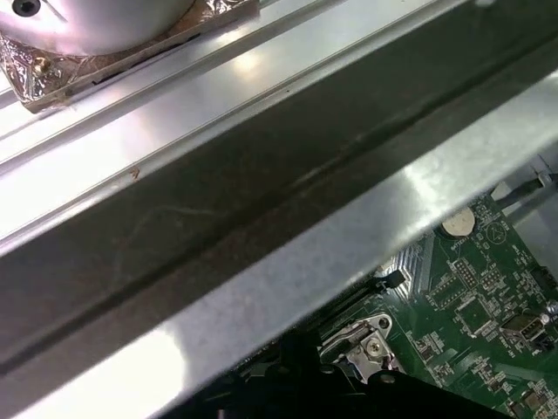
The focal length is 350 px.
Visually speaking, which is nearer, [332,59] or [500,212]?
[500,212]

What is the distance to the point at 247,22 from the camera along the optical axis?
0.747 ft

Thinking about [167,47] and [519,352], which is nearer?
[519,352]

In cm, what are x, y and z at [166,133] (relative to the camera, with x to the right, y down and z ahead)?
(-6.9, -4.9, 21.1)

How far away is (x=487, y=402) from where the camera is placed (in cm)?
18.1

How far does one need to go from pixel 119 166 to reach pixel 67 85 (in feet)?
0.18

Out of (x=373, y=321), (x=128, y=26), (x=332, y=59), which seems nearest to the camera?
(x=373, y=321)

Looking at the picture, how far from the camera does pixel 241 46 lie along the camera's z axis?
22.5 centimetres

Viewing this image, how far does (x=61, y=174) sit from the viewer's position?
0.20 metres

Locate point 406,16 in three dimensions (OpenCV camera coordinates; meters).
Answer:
(0.089, -0.137, 0.237)

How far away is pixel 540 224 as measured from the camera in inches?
8.54

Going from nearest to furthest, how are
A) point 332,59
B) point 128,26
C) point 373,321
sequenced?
1. point 373,321
2. point 128,26
3. point 332,59

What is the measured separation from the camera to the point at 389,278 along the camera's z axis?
0.17 meters

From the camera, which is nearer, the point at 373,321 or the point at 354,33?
the point at 373,321

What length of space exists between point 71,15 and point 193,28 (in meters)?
0.07

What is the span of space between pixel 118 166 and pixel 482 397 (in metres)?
0.24

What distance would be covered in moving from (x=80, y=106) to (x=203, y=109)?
0.243 ft

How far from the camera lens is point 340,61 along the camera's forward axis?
0.749 ft

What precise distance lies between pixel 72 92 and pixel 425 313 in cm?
24.2

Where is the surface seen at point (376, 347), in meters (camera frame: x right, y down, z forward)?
(0.049, 0.068, 0.174)

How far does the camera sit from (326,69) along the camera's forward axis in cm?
22.7

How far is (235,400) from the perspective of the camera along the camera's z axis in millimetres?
102

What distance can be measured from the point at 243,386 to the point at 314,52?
204 mm
